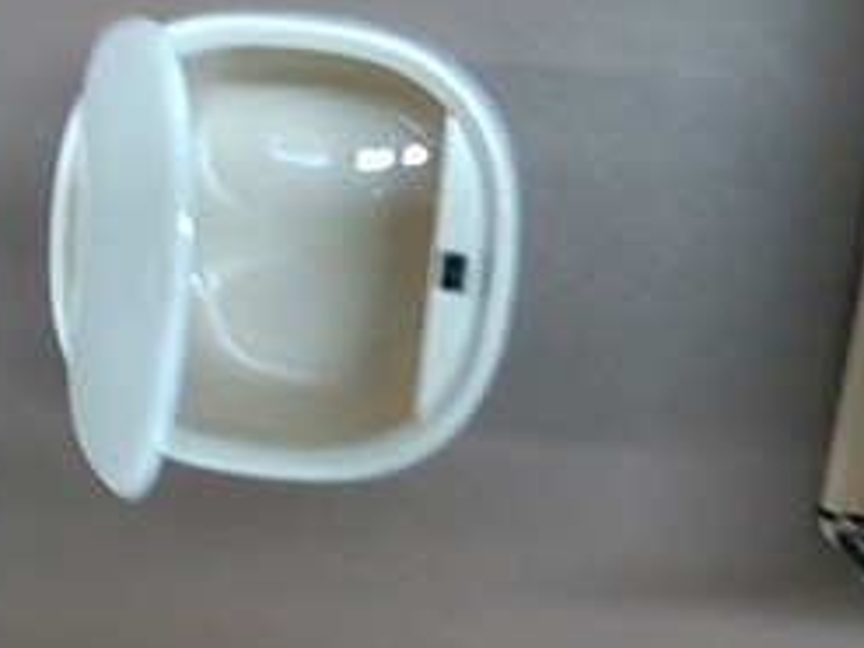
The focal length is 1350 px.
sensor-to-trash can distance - 0.513 m
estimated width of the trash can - 0.134 m
